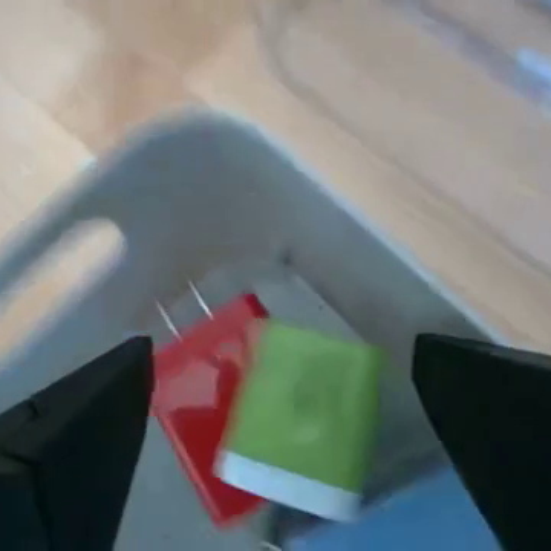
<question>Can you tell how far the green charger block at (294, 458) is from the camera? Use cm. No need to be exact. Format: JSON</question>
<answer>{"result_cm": 11}</answer>
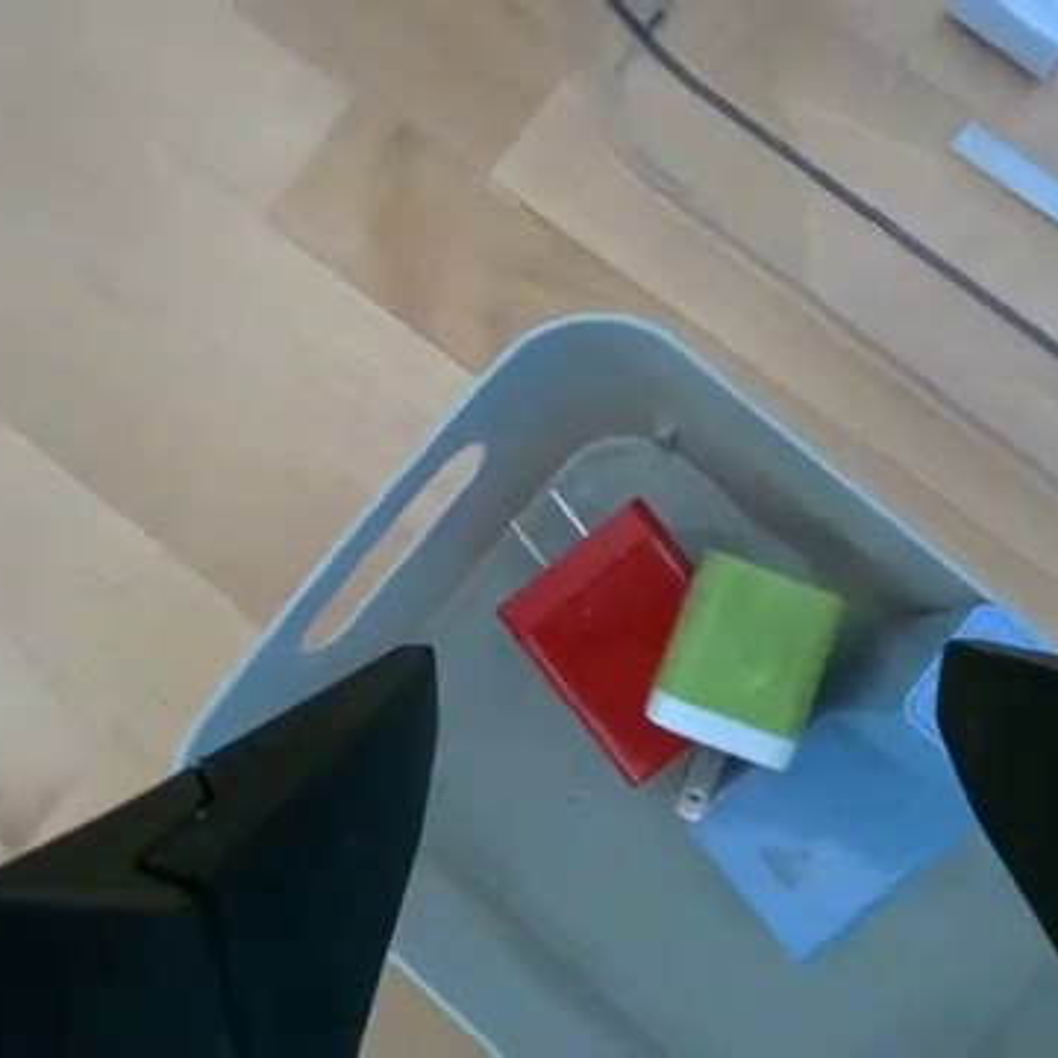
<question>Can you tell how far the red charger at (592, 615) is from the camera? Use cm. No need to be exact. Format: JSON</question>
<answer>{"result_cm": 23}</answer>
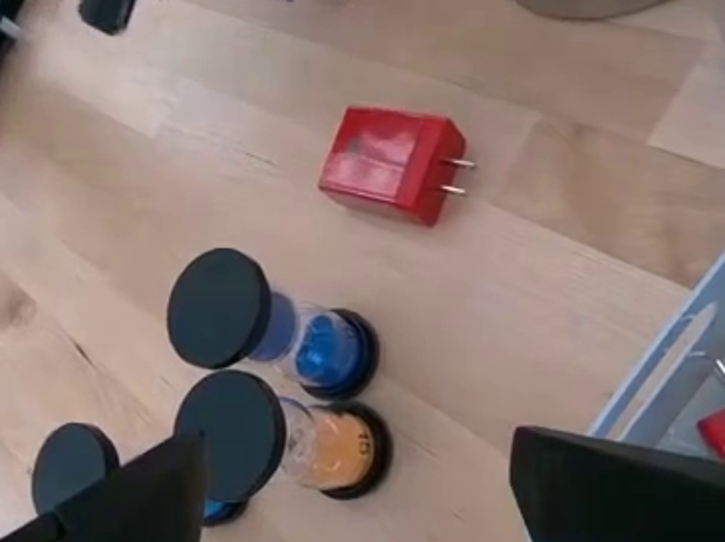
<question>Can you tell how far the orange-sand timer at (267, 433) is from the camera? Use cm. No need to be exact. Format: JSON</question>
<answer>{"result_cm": 22}</answer>
